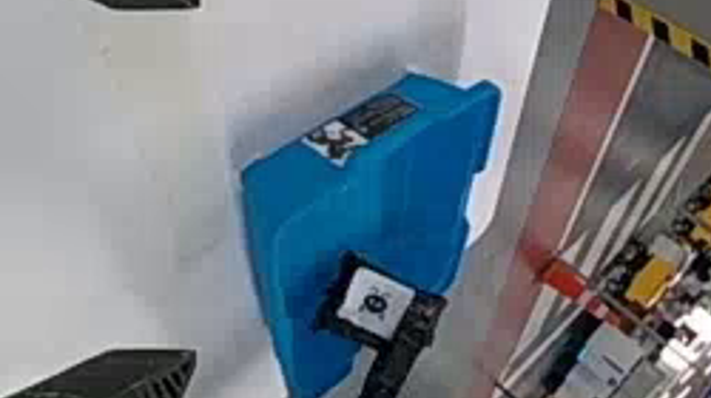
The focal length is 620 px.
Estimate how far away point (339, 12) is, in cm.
43.0
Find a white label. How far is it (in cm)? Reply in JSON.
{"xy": [379, 299], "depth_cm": 53.5}
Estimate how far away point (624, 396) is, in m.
7.167
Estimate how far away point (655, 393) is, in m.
7.144
